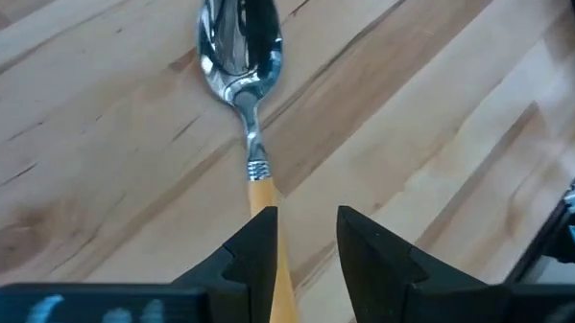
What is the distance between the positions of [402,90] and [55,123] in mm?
189

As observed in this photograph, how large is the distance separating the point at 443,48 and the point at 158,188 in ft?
0.669

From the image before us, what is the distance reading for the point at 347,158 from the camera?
0.610 ft

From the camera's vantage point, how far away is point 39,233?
0.126 m

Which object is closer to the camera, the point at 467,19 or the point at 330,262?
the point at 330,262

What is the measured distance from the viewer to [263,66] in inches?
6.08

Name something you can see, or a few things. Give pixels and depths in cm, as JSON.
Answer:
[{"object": "spoon", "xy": [247, 106], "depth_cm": 15.5}]

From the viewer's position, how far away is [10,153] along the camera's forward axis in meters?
0.121

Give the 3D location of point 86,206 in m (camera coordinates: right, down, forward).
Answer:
(-0.087, 0.020, 0.132)

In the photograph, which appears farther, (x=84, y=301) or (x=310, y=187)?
(x=310, y=187)

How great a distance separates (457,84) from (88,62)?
22.5cm

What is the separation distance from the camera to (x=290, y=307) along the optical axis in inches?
6.70

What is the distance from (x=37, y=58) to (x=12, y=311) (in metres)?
0.128

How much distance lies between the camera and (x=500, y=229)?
0.247 meters

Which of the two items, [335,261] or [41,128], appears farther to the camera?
[335,261]

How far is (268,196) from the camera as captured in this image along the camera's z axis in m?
0.161

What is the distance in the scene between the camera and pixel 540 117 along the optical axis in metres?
0.264

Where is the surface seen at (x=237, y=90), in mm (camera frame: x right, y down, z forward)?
(-24, -34, 151)
